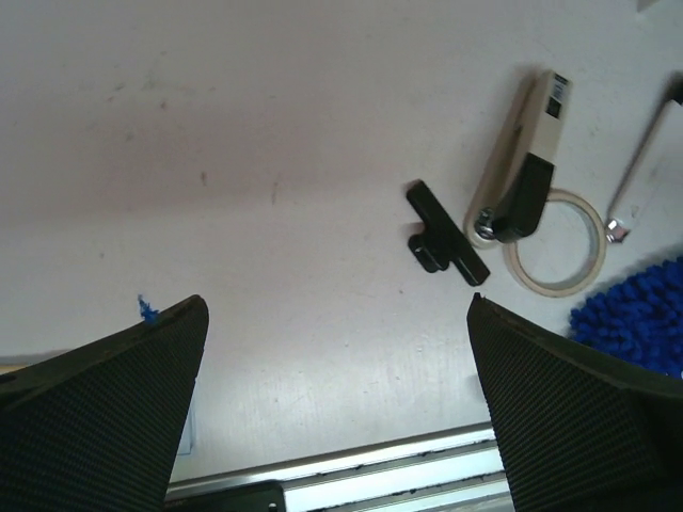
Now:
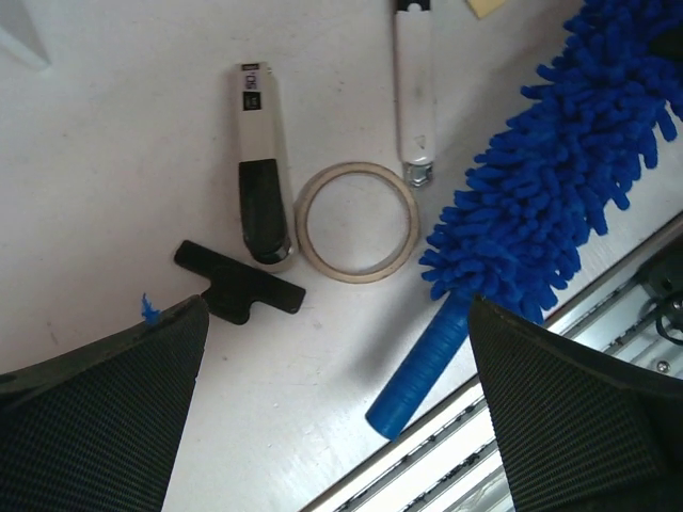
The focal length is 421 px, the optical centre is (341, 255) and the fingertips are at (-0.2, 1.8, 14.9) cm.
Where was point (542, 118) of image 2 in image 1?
out of view
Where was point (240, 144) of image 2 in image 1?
[532, 137]
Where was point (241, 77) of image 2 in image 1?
[552, 83]
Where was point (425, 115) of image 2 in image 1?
[647, 193]
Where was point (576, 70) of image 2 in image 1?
out of view
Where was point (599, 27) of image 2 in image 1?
out of view
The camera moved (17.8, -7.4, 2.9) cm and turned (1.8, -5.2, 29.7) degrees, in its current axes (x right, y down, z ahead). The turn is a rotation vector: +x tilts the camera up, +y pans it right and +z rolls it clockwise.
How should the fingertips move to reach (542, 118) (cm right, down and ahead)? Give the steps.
Match in image 1: out of view, so can't triangulate
Depth ~ 25.7 cm
Right of the camera = (x - centre x) * depth / focal length = (542 - 341) * 25.7 / 421 = 12.3 cm
Down from the camera = (y - centre y) * depth / focal length = (118 - 255) * 25.7 / 421 = -8.4 cm
From the fingertips = (right, down, depth) - fingertips = (12.3, -8.4, 25.7) - (-0.2, 1.8, 14.9) = (12.5, -10.2, 10.8) cm
Between the fingers? no
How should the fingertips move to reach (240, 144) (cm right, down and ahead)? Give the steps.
Match in image 1: (532, 137)
Lens distortion: small
Corrected for the turn = (532, 137) rotated by (-1.8, 5.2, -29.7) degrees = (492, 56)
Shift in x = 492 - 240 = 252 px
Pixels from centre = 492 - 341 = 151 px
Depth = (focal length * move right - pixels from centre * move ahead) / shift = (421 * 17.8 - 151 * 2.9) / 252 = (7493.8 - 437.9) / 252 = 7055.9 / 252 = 28.0 cm
Right of the camera = (x - centre x) * depth / focal length = (240 - 341) * 28.0 / 421 = -6.7 cm
Down from the camera = (y - centre y) * depth / focal length = (144 - 255) * 28.0 / 421 = -7.4 cm
From the fingertips = (right, down, depth) - fingertips = (-6.7, -7.4, 28.0) - (-0.2, 1.8, 14.9) = (-6.5, -9.2, 13.1) cm
Between the fingers? no
